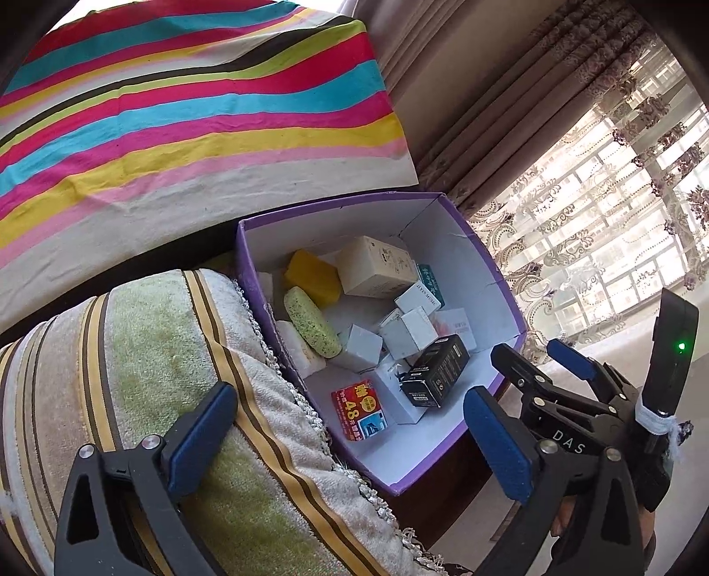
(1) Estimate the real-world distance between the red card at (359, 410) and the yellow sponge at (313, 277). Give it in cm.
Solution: Just about 15.2 cm.
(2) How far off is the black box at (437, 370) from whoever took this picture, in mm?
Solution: About 268 mm from the camera.
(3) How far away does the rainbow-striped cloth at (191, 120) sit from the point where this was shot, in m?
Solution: Around 0.217 m.
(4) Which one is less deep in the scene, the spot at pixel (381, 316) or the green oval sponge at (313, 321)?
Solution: Should be the green oval sponge at (313, 321).
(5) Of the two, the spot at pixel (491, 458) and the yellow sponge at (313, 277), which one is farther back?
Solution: My answer is the yellow sponge at (313, 277).
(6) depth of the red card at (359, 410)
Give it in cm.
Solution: 26.6 cm.
